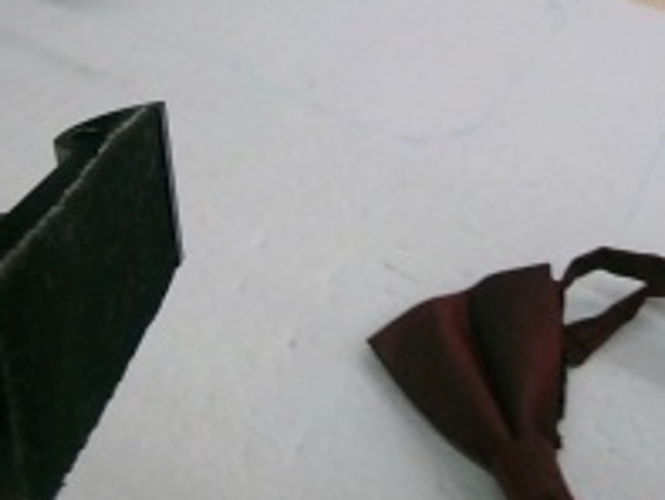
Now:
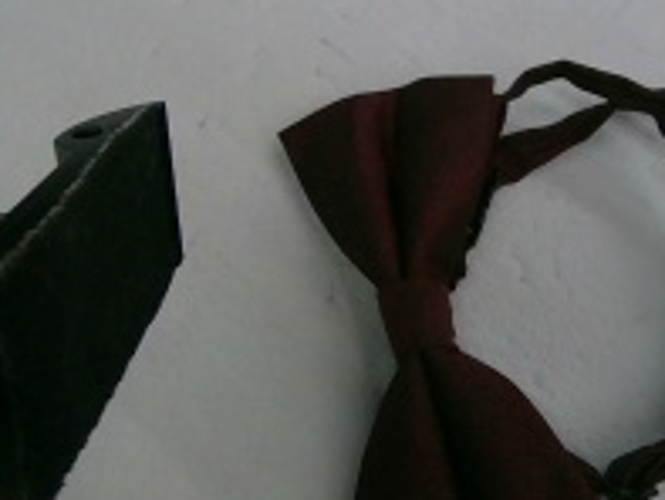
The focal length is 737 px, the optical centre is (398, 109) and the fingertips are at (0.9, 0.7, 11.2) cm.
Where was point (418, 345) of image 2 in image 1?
[545, 494]
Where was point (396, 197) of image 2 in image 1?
[489, 374]
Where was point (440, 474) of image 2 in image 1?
out of view
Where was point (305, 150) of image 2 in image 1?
[395, 348]
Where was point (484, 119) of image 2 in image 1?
[551, 297]
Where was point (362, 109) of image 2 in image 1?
[440, 307]
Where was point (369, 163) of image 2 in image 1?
[457, 349]
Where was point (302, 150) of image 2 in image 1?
[392, 348]
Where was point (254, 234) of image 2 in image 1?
[359, 435]
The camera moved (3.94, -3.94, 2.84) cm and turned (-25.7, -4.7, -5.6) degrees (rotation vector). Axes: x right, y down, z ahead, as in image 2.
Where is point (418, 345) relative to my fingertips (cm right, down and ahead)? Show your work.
Match in image 1: (545, 494)
Lens distortion: small
Without the rotation = (545, 494) rotated by (25.7, 4.7, 5.6) degrees = (569, 150)
Disparity in y = 150 - 345 = -195 px
Pixels from centre = 150 - 109 = 41 px
Depth = (focal length * move down - pixels from centre * move ahead) / disparity = (737 * (-3.94) - 41 * 2.84) / (-195) = (-2903.78 - 116.44) / (-195) = -3020.22 / (-195) = 15.5 cm
Right of the camera = (x - centre x) * depth / focal length = (418 - 398) * 15.5 / 737 = 0.4 cm
Down from the camera = (y - centre y) * depth / focal length = (345 - 109) * 15.5 / 737 = 5.0 cm
From the fingertips = (right, down, depth) - fingertips = (0.4, 5.0, 15.5) - (0.9, 0.7, 11.2) = (-0.5, 4.3, 4.3) cm
Between the fingers? no
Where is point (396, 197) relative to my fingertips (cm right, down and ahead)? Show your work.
Match in image 1: (489, 374)
Lens distortion: small
Without the rotation = (489, 374) rotated by (25.7, 4.7, 5.6) degrees = (536, 44)
Disparity in y = 44 - 197 = -153 px
Pixels from centre = 44 - 109 = -65 px
Depth = (focal length * move down - pixels from centre * move ahead) / disparity = (737 * (-3.94) - (-65) * 2.84) / (-153) = (-2903.78 - (-184.6)) / (-153) = -2719.18 / (-153) = 17.8 cm
Right of the camera = (x - centre x) * depth / focal length = (396 - 398) * 17.8 / 737 = 0.0 cm
Down from the camera = (y - centre y) * depth / focal length = (197 - 109) * 17.8 / 737 = 2.1 cm
From the fingertips = (right, down, depth) - fingertips = (0.0, 2.1, 17.8) - (0.9, 0.7, 11.2) = (-0.9, 1.4, 6.6) cm
Between the fingers? no
